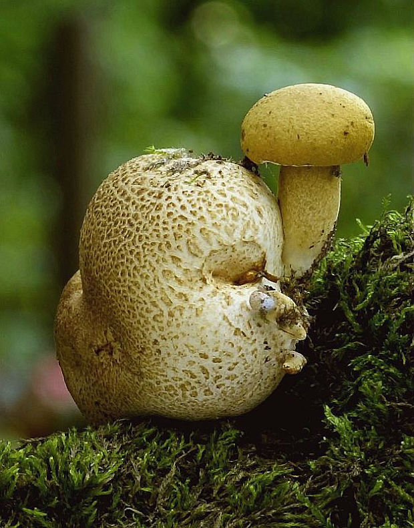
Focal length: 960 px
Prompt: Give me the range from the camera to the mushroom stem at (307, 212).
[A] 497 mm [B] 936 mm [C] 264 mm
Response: [C]

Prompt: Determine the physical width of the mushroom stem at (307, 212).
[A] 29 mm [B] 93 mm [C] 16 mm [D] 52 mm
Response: [C]

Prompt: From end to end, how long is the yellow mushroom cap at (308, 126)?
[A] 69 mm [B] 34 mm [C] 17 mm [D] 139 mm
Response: [B]

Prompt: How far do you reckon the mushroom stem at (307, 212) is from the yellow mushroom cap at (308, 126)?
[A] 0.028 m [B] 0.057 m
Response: [A]

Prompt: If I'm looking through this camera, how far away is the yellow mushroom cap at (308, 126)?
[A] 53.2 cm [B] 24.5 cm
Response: [B]

